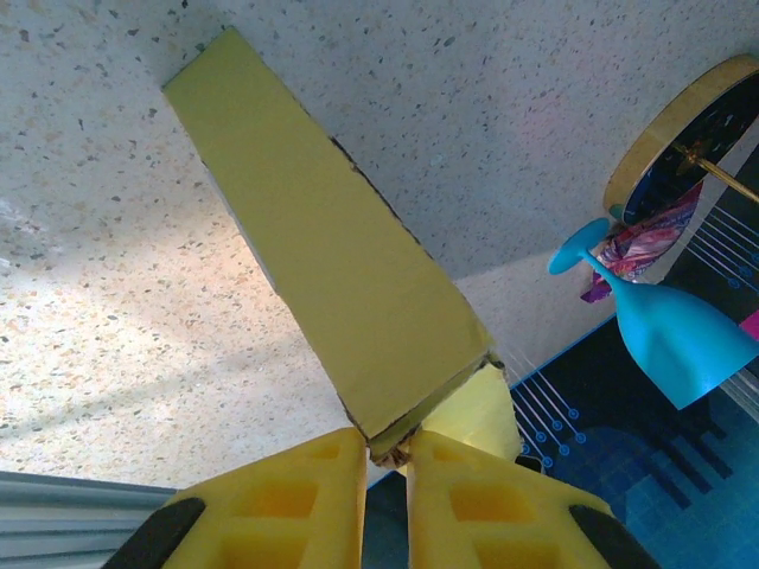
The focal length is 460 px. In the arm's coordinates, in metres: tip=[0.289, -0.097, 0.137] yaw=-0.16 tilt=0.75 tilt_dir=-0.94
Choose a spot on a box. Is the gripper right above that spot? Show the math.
Box: at (344, 273)
Spot straight below the gripper: (178, 119)
Offset right in the image: about 0.012 m
Offset up in the image: about 0.016 m (measured parallel to the ground, though from here the point appears below the landing spot)
Image right, in the arm's axes = (cos(yaw), sin(yaw)) = (cos(-0.16), sin(-0.16)) = (0.987, -0.159)
Image up, in the arm's axes = (-sin(yaw), cos(yaw)) = (0.159, 0.987)
Move = offset right * image right + offset up * image up = 0.012 * (0.987, -0.159) + 0.016 * (0.159, 0.987) = (0.014, 0.014) m
New position = tip + move = (0.289, -0.097) + (0.014, 0.014) = (0.303, -0.083) m
Distance to move = sqrt(0.014^2 + 0.014^2) = 0.01980 m
Lined up (within 0.02 m)? 0.01980 < 0.02, so yes
